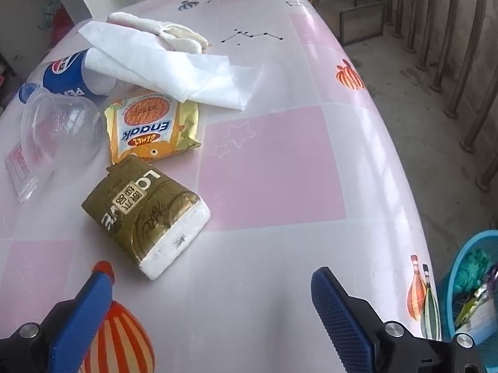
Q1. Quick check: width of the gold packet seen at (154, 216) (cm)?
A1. approx. 5.1 cm

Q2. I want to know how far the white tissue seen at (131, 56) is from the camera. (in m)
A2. approx. 0.216 m

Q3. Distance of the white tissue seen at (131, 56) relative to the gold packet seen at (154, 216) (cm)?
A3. approx. 15.7 cm

